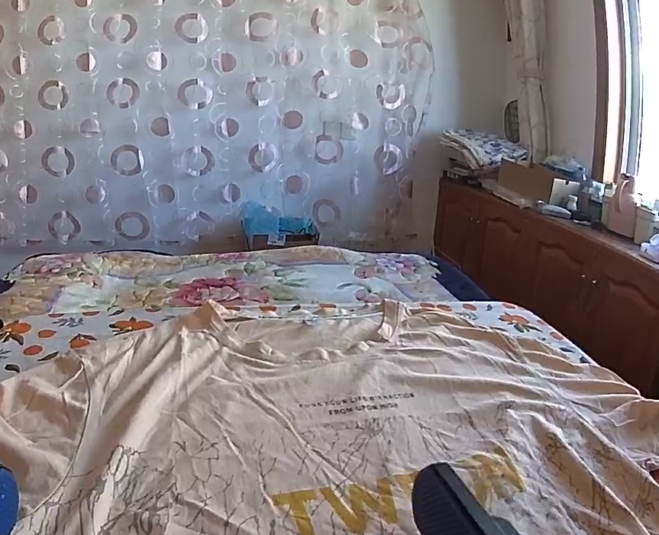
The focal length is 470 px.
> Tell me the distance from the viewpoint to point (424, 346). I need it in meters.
approximately 0.505 meters
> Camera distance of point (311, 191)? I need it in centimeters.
approximately 227.5 centimeters
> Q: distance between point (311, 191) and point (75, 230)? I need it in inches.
approximately 45.1 inches
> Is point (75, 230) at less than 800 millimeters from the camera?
no
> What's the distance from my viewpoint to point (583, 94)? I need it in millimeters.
approximately 1903 millimeters
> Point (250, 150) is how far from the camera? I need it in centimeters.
approximately 214.3 centimeters
